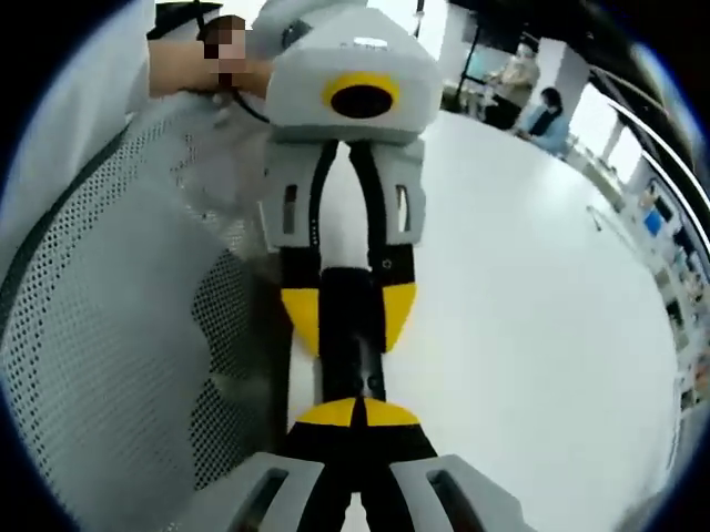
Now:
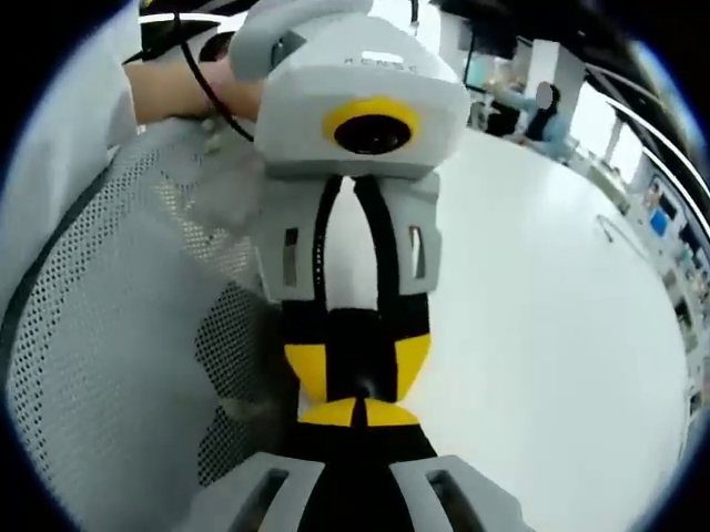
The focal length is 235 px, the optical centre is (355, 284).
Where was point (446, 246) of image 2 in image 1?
[437, 220]
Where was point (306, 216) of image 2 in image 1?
[305, 174]
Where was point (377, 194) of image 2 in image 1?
[373, 156]
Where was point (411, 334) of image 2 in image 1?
[397, 281]
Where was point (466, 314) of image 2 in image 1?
[454, 280]
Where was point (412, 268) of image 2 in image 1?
[398, 223]
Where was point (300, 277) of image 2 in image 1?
[297, 226]
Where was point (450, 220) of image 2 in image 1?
[443, 197]
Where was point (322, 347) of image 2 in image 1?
[315, 292]
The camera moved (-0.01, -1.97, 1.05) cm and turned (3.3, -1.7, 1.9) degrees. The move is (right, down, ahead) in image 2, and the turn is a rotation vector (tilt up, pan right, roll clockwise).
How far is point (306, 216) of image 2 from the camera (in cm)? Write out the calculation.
Match in image 1: (305, 174)
Lens distortion: too large to triangulate
Estimated depth ≈ 10.4 cm
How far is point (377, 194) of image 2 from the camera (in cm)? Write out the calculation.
Match in image 1: (373, 156)
Lens distortion: too large to triangulate
Estimated depth ≈ 10.8 cm
